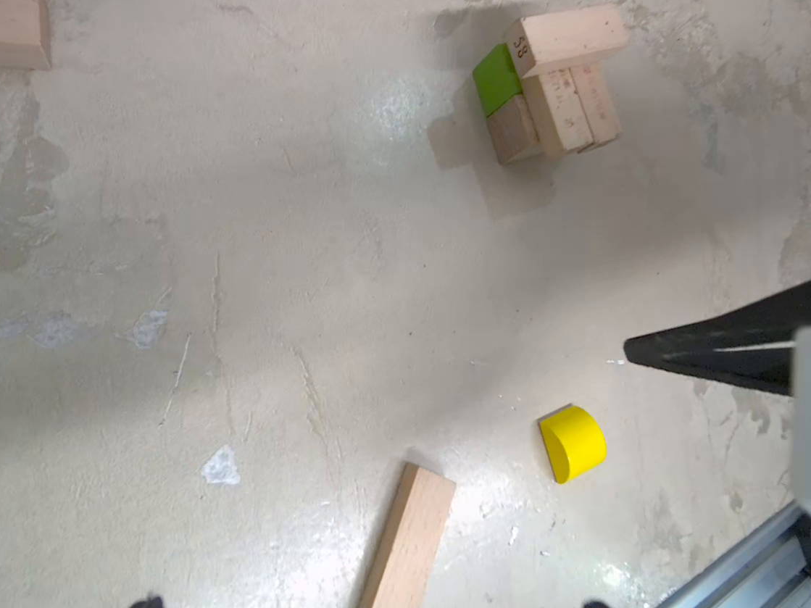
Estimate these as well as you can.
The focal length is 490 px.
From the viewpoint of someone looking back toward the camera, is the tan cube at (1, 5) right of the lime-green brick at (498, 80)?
yes
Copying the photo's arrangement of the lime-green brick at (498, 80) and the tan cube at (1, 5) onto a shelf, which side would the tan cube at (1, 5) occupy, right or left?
left
